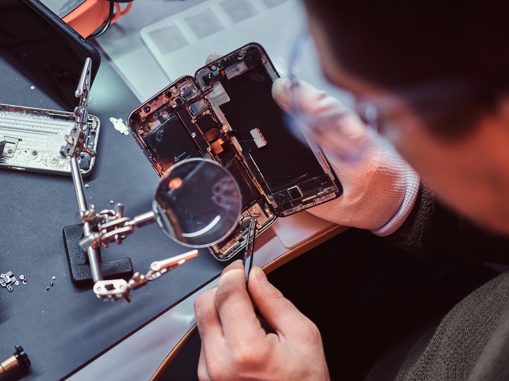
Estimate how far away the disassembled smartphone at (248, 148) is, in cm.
68.0
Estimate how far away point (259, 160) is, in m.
0.659
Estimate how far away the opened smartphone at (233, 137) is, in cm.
68.0
